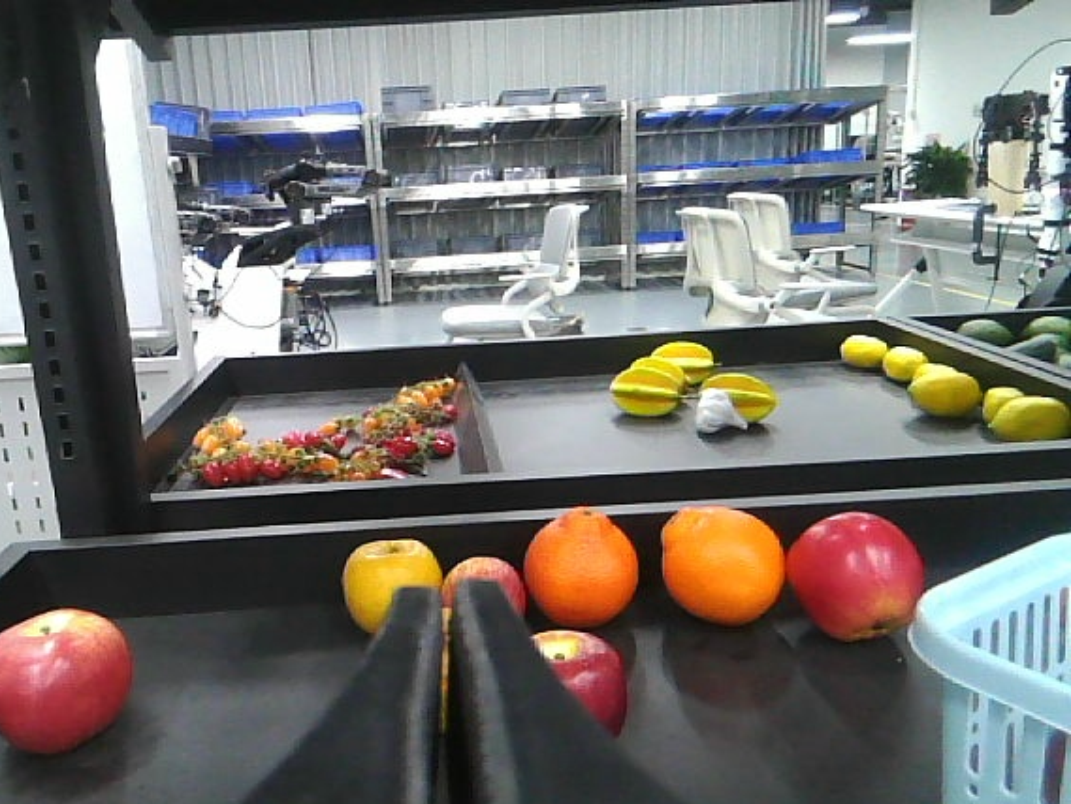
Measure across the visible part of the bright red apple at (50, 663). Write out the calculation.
Real size ≈ 8.6 cm
Edges: (31, 618), (83, 741)
Apparent size = √((83 − 31)² + (741 − 618)²) = 134 px
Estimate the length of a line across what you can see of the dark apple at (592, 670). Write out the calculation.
Real size ≈ 6.5 cm
Edges: (554, 629), (626, 706)
Apparent size = √((626 − 554)² + (706 − 629)²) = 105 px
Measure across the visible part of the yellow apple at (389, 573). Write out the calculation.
Real size ≈ 7.7 cm
Edges: (346, 603), (427, 547)
Apparent size = √((427 − 346)² + (603 − 547)²) = 98 px
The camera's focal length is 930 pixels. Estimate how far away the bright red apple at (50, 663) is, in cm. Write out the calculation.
Depth = focal length × real size / apparent size = 930 × 8.6 / 134 = 59.7 cm
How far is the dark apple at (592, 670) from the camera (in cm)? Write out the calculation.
Depth = focal length × real size / apparent size = 930 × 6.5 / 105 = 57.6 cm
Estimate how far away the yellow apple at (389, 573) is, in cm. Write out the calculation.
Depth = focal length × real size / apparent size = 930 × 7.7 / 98 = 73.1 cm
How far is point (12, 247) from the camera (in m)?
0.756
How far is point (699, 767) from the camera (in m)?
0.575
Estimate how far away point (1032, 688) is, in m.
0.385
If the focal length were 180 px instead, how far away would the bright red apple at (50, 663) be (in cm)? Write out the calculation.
Depth = focal length × real size / apparent size = 180 × 8.6 / 134 = 11.6 cm
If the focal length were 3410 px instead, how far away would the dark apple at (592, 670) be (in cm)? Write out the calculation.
Depth = focal length × real size / apparent size = 3410 × 6.5 / 105 = 211.1 cm
